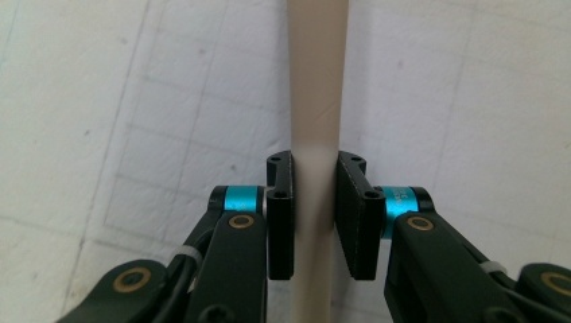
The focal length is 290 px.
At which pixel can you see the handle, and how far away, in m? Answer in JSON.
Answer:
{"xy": [317, 81], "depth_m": 0.084}

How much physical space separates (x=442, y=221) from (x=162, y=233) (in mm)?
96

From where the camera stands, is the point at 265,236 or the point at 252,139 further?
the point at 252,139

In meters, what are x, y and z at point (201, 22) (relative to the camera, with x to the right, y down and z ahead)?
(-0.033, -0.055, 0.115)

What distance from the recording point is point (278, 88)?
113mm

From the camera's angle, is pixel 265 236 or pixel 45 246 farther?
pixel 45 246

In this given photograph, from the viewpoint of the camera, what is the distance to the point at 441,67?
0.371ft

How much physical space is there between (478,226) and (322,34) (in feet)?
0.30

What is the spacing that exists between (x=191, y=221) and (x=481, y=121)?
0.386ft

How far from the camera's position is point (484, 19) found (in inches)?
4.47

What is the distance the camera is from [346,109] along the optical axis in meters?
0.11

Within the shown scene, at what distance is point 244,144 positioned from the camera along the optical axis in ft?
0.37

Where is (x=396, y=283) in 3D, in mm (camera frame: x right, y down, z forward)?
(26, 29, 68)

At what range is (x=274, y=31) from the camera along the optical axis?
0.11 meters

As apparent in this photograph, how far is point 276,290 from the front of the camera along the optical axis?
0.10 metres

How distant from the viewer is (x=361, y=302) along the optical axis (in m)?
0.11

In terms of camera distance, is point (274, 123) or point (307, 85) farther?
point (274, 123)

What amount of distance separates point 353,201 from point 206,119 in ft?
0.22
